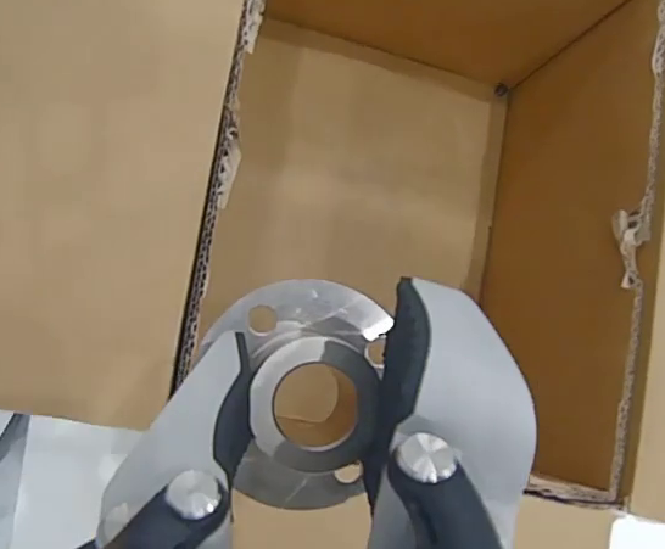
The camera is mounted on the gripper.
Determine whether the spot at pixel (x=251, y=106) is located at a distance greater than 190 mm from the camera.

Yep

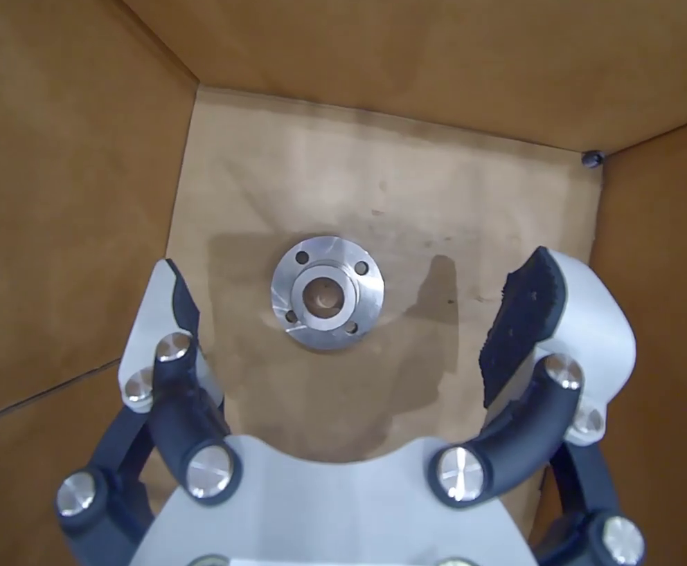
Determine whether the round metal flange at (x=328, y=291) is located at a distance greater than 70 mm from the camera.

Yep

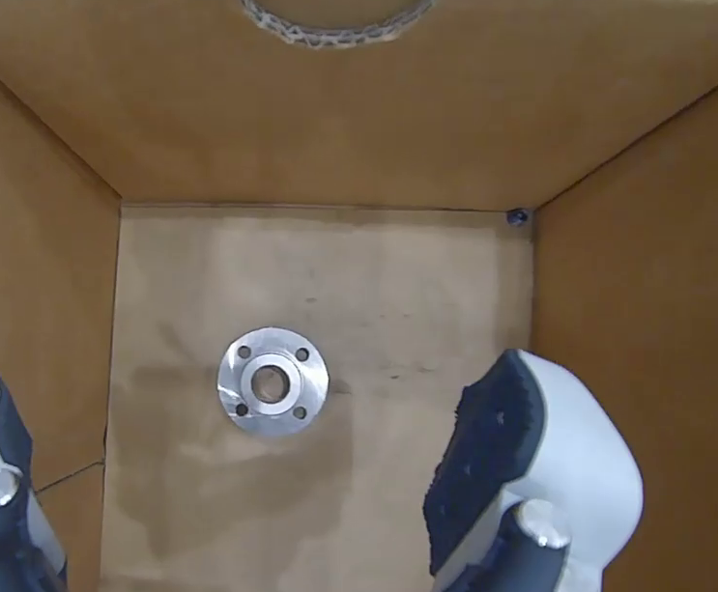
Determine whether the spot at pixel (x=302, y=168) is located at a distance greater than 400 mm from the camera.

Nope

